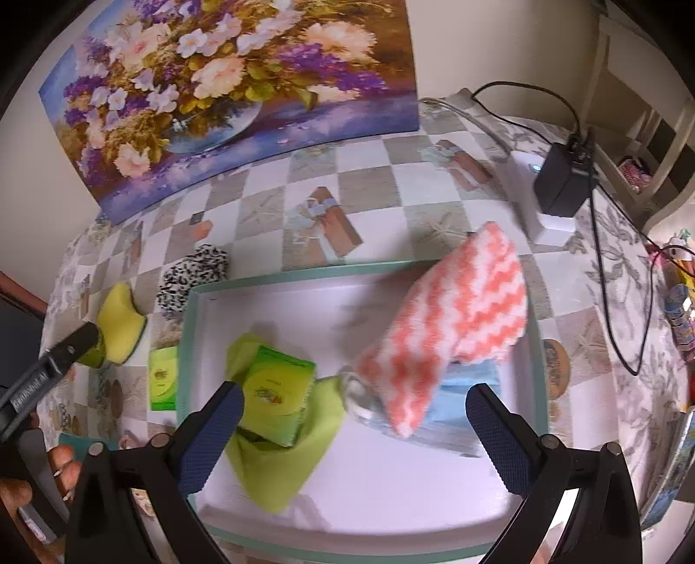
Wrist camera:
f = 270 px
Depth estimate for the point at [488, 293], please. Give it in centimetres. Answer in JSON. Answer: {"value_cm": 16.3}
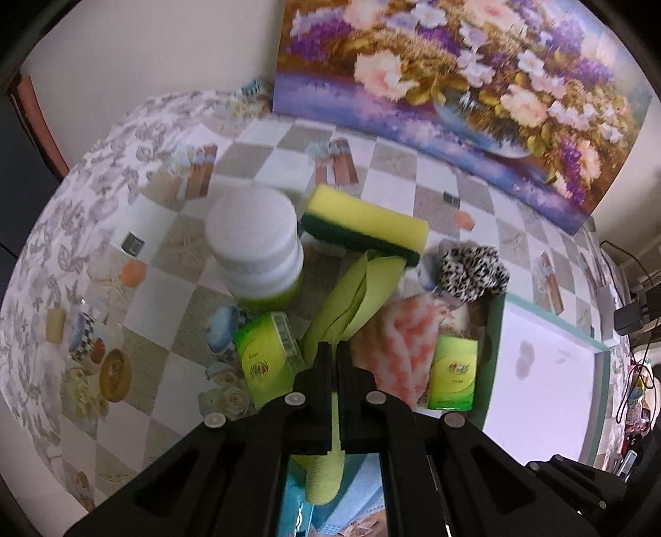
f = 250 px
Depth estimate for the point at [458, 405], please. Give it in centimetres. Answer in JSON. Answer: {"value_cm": 17.3}
